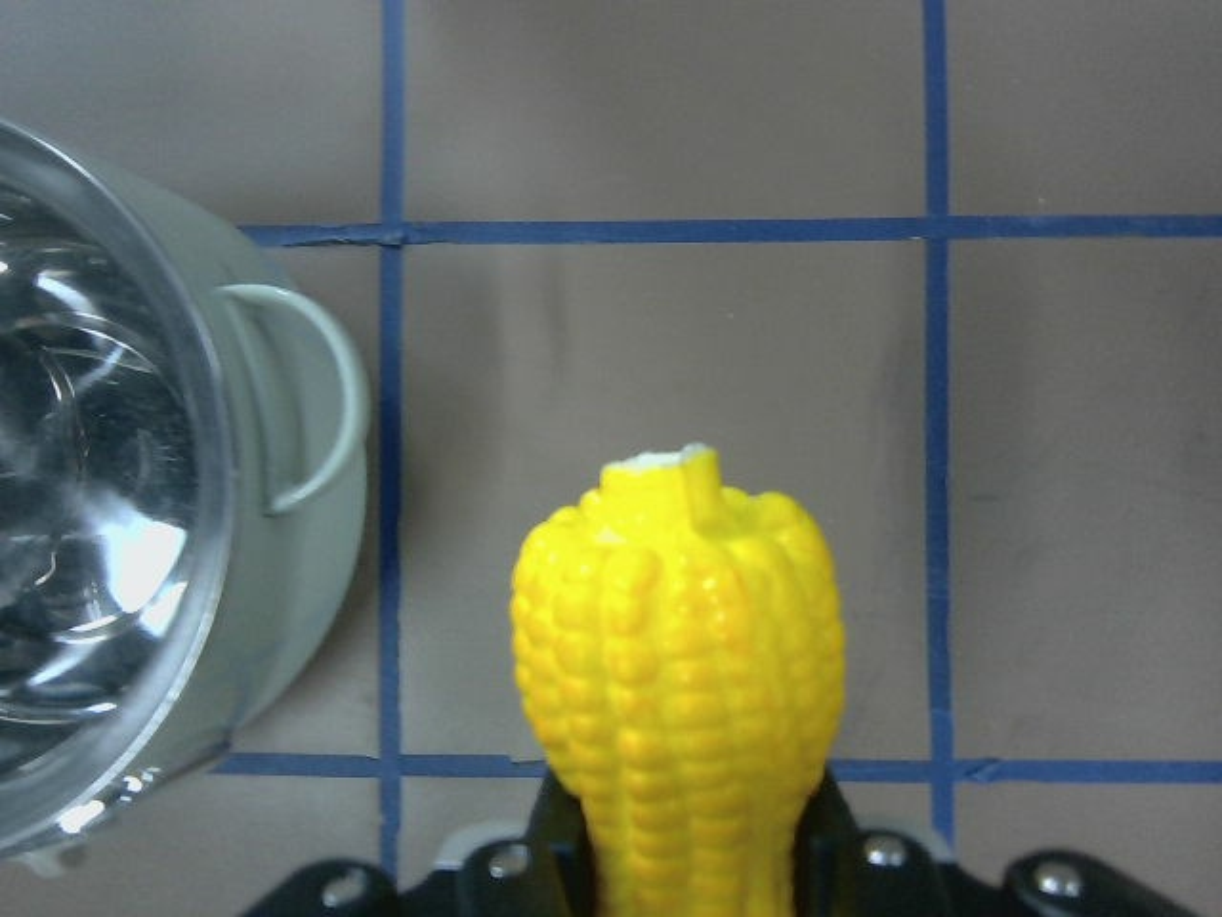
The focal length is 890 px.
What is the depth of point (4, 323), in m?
0.340
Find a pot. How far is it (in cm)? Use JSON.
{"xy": [184, 400], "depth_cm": 26.9}
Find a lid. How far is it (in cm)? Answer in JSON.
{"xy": [111, 421], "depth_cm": 34.7}
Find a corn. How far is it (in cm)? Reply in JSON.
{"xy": [676, 602], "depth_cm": 11.6}
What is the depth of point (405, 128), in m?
0.396
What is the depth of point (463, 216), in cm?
39.5
